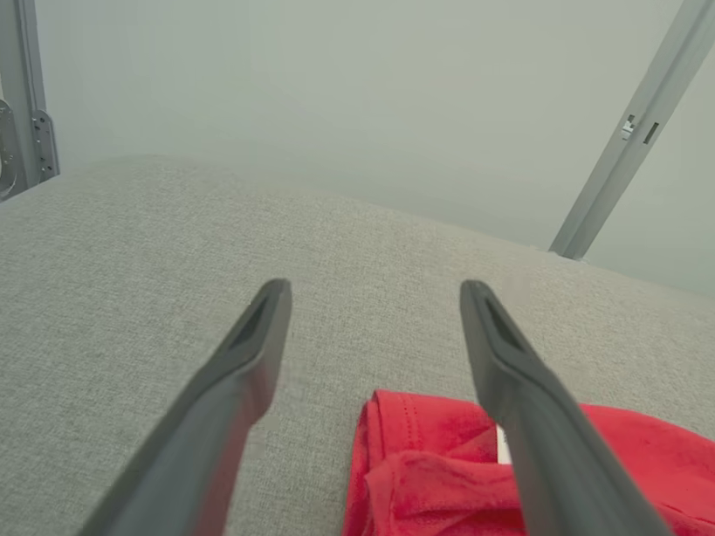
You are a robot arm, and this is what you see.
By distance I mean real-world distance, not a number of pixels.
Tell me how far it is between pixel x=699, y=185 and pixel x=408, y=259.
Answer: 64.5 cm
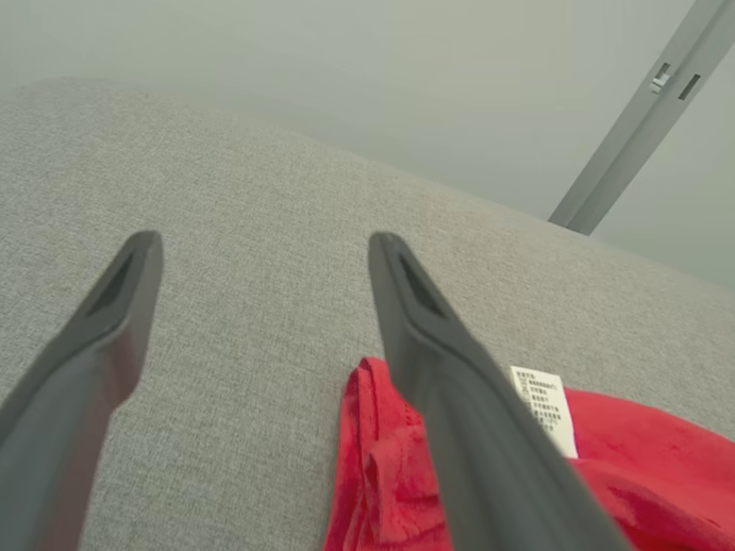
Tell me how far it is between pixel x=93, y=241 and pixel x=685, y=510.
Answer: 29.1 cm
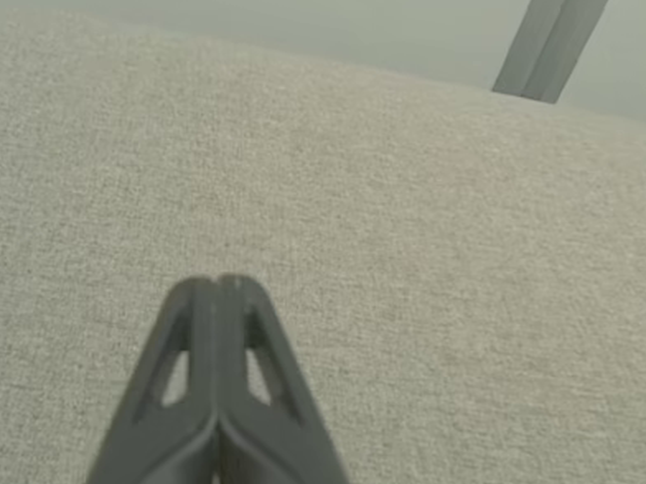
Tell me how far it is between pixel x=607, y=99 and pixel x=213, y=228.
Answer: 65.7 cm
